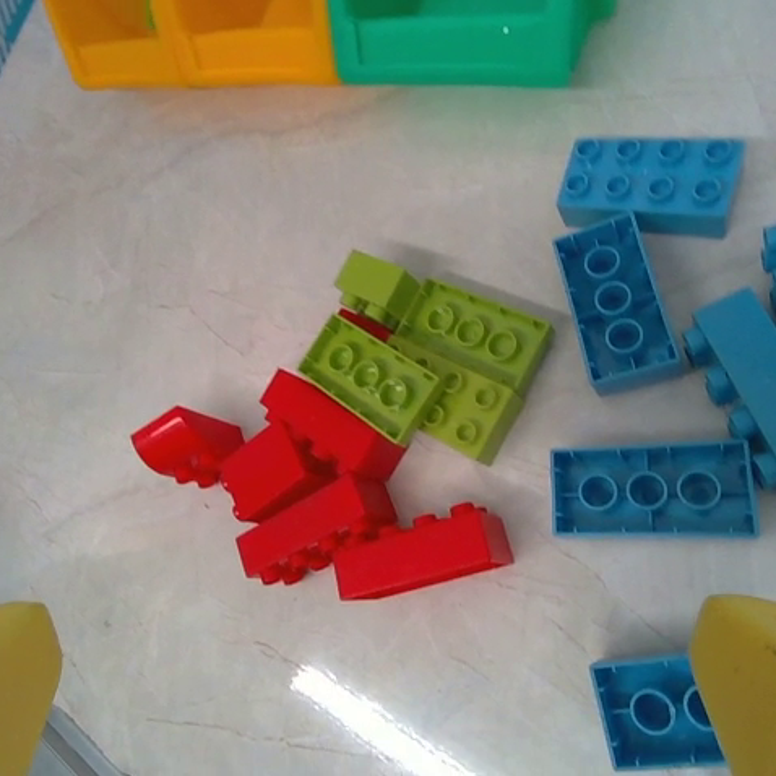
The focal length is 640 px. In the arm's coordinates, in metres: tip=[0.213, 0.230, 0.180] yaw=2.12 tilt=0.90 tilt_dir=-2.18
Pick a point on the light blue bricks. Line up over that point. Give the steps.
Light blue bricks: at (655, 487)
Where the gripper would land: (578, 621)
Gap right in the image ~ 0.034 m
Gap up in the image ~ 0.044 m
Image right, in the arm's axes = (cos(yaw), sin(yaw)) = (cos(2.12), sin(2.12)) = (-0.522, 0.853)
Image up, in the arm's axes = (-sin(yaw), cos(yaw)) = (-0.853, -0.522)
Move = gap right * image right + gap up * image up = 0.034 * (-0.522, 0.853) + 0.044 * (-0.853, -0.522) = (-0.055, 0.006) m
Target = tip + move = (0.213, 0.230) + (-0.055, 0.006) = (0.158, 0.236) m
Length of the move = sqrt((-0.055)**2 + 0.006**2) = 0.055 m
Lined up before moving (within 0.02 m)? 0.055 >= 0.02, so no
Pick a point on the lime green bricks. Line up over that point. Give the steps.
Lime green bricks: at (444, 366)
Where the gripper would land: (578, 621)
Gap right in the image ~ -0.040 m
Gap up in the image ~ 0.102 m
Image right, in the arm's axes = (cos(yaw), sin(yaw)) = (cos(2.12), sin(2.12)) = (-0.522, 0.853)
Image up, in the arm's axes = (-sin(yaw), cos(yaw)) = (-0.853, -0.522)
Move = gap right * image right + gap up * image up = -0.040 * (-0.522, 0.853) + 0.102 * (-0.853, -0.522) = (-0.066, -0.087) m
Target = tip + move = (0.213, 0.230) + (-0.066, -0.087) = (0.147, 0.143) m
Length of the move = sqrt((-0.066)**2 + (-0.087)**2) = 0.109 m
Lined up before moving (within 0.02 m)? 0.109 >= 0.02, so no
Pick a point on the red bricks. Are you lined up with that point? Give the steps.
Red bricks: at (322, 487)
Where the gripper would land: (578, 621)
Gap right in the image ~ -0.102 m
Gap up in the image ~ 0.056 m
Image right, in the arm's axes = (cos(yaw), sin(yaw)) = (cos(2.12), sin(2.12)) = (-0.522, 0.853)
Image up, in the arm's axes = (-sin(yaw), cos(yaw)) = (-0.853, -0.522)
Move = gap right * image right + gap up * image up = -0.102 * (-0.522, 0.853) + 0.056 * (-0.853, -0.522) = (0.005, -0.116) m
Target = tip + move = (0.213, 0.230) + (0.005, -0.116) = (0.218, 0.114) m
Length of the move = sqrt(0.005**2 + (-0.116)**2) = 0.116 m
Lined up (within 0.02 m)? 0.116 >= 0.02, so no
